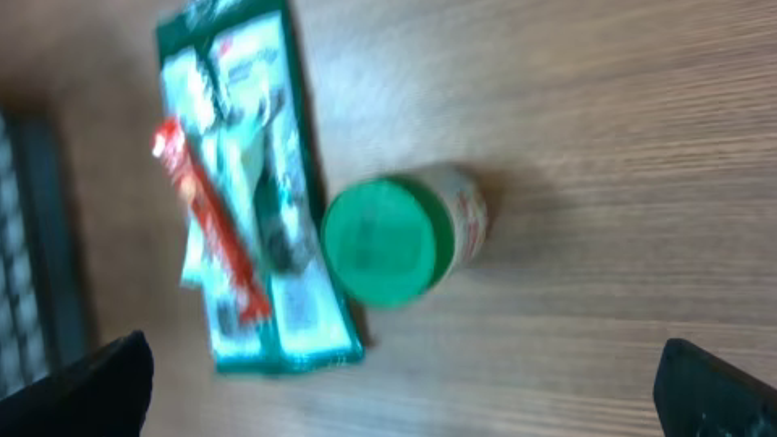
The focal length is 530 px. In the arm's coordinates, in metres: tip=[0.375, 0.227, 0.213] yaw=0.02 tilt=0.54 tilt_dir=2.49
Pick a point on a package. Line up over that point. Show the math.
Package: at (230, 52)
Going straight down, the gripper lands at: (574, 196)
Error right in the image ≈ -0.239 m
Error up in the image ≈ 0.090 m
Image right, in the arm's axes = (cos(yaw), sin(yaw)) = (cos(0.02), sin(0.02)) = (1.000, 0.020)
Image up, in the arm's axes = (-sin(yaw), cos(yaw)) = (-0.020, 1.000)
Move = error right * image right + error up * image up = -0.239 * (1.000, 0.020) + 0.090 * (-0.020, 1.000) = (-0.241, 0.085) m
Goal = tip + move = (0.375, 0.227) + (-0.241, 0.085) = (0.134, 0.312) m
Distance to move = sqrt((-0.241)^2 + 0.085^2) = 0.256 m
Lined up to begin with (within 0.02 m)? 0.256 >= 0.02, so no
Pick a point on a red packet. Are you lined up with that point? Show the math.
Red packet: at (172, 149)
Going straight down, the gripper lands at: (574, 196)
Error right in the image ≈ -0.261 m
Error up in the image ≈ 0.021 m
Image right, in the arm's axes = (cos(yaw), sin(yaw)) = (cos(0.02), sin(0.02)) = (1.000, 0.020)
Image up, in the arm's axes = (-sin(yaw), cos(yaw)) = (-0.020, 1.000)
Move = error right * image right + error up * image up = -0.261 * (1.000, 0.020) + 0.021 * (-0.020, 1.000) = (-0.261, 0.016) m
Goal = tip + move = (0.375, 0.227) + (-0.261, 0.016) = (0.114, 0.243) m
Distance to move = sqrt((-0.261)^2 + 0.016^2) = 0.261 m
Lined up (within 0.02 m)? 0.261 >= 0.02, so no
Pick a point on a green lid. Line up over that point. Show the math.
Green lid: at (387, 235)
Going straight down, the gripper lands at: (574, 196)
Error right in the image ≈ -0.077 m
Error up in the image ≈ -0.013 m
Image right, in the arm's axes = (cos(yaw), sin(yaw)) = (cos(0.02), sin(0.02)) = (1.000, 0.020)
Image up, in the arm's axes = (-sin(yaw), cos(yaw)) = (-0.020, 1.000)
Move = error right * image right + error up * image up = -0.077 * (1.000, 0.020) + (-0.013) * (-0.020, 1.000) = (-0.077, -0.015) m
Goal = tip + move = (0.375, 0.227) + (-0.077, -0.015) = (0.298, 0.212) m
Distance to move = sqrt((-0.077)^2 + (-0.015)^2) = 0.078 m
Lined up to begin with (within 0.02 m)? 0.078 >= 0.02, so no
